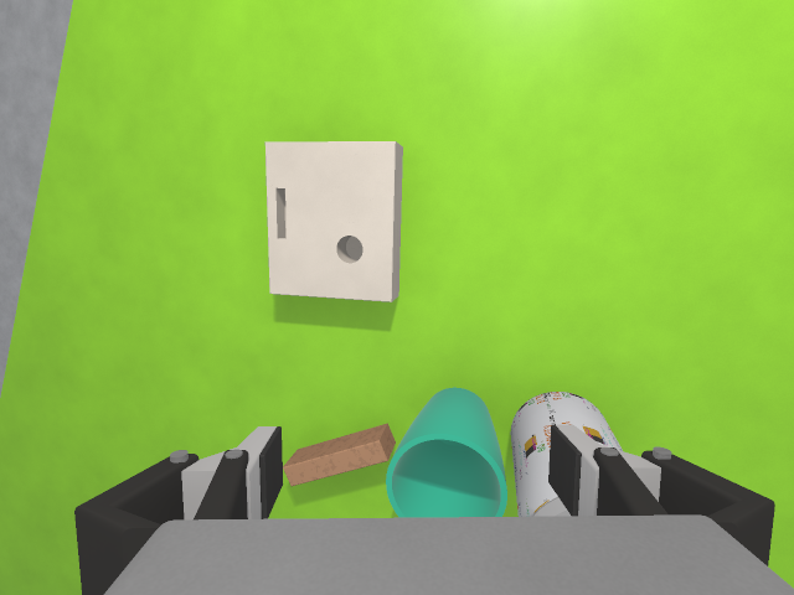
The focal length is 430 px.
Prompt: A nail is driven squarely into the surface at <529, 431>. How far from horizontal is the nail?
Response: 0°

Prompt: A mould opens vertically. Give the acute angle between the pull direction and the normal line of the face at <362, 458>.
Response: 0°

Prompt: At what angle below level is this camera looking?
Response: 74°

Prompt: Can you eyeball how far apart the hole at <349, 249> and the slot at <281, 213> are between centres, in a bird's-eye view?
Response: 0.05 m

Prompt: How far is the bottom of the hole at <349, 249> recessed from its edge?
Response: 0.02 m

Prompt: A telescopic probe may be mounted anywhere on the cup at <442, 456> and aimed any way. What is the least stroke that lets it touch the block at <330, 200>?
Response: 0.07 m

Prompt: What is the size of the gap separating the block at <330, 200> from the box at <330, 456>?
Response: 0.10 m

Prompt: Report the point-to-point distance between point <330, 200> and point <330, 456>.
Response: 0.19 m

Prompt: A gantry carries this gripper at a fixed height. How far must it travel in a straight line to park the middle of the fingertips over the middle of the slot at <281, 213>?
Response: 0.15 m

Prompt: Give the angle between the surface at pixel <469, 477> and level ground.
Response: 83°

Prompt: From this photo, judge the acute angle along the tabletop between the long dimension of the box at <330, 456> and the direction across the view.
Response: 22°

